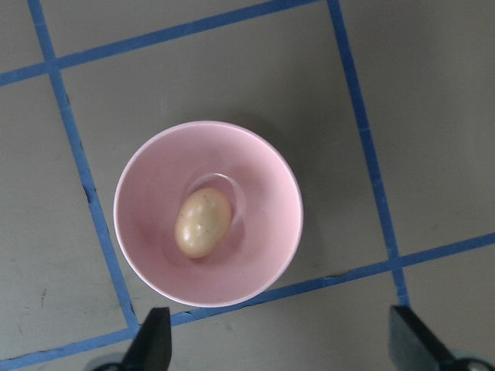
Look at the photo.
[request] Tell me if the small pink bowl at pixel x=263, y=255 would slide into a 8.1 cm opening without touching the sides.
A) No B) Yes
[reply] A
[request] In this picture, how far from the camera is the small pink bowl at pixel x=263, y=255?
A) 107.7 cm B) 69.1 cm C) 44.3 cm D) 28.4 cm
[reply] D
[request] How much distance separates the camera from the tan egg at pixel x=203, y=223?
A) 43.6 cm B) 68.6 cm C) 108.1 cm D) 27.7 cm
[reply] D
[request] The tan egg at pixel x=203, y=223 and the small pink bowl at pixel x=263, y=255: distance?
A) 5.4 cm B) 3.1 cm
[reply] A
